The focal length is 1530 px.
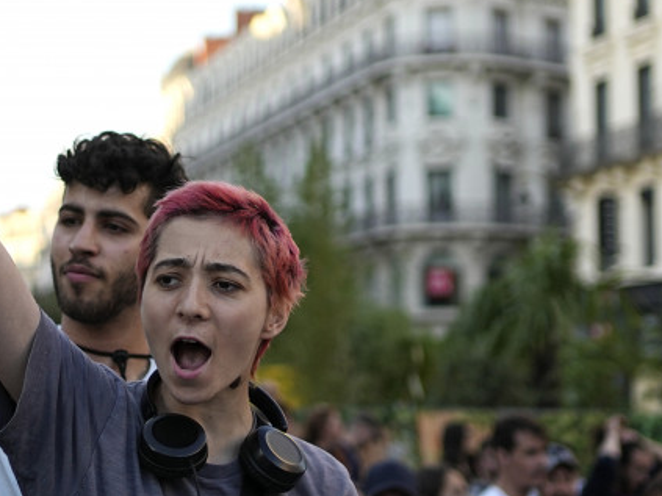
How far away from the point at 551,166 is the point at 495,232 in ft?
11.6

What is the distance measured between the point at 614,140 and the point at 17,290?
134ft

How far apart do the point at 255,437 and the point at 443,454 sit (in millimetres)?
10848

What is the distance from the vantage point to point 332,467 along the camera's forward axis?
2686 millimetres

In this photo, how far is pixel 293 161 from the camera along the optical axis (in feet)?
247

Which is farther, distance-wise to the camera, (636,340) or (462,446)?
(636,340)

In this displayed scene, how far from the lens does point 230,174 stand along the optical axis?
73.0m

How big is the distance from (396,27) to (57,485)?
6235 centimetres

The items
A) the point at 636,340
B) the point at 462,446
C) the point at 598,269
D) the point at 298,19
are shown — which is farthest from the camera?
the point at 298,19

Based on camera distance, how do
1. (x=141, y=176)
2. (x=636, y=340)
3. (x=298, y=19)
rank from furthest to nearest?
(x=298, y=19)
(x=636, y=340)
(x=141, y=176)

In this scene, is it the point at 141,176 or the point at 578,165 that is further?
the point at 578,165

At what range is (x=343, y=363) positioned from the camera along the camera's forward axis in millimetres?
35539

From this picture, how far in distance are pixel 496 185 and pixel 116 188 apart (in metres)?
59.7

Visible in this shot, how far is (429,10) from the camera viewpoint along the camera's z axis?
2479 inches

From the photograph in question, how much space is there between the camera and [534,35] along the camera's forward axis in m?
63.7

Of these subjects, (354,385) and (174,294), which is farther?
(354,385)

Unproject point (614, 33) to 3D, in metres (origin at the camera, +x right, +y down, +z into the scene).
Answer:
(7.75, -5.90, 42.93)

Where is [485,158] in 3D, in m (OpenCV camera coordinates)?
(6.22, -3.61, 62.68)

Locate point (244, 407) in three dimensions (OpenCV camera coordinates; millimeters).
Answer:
(-146, 269, 2578)

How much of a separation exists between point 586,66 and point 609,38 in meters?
1.28

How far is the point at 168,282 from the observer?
8.12 ft

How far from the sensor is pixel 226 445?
2504mm

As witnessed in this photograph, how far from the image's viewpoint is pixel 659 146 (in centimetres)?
4012
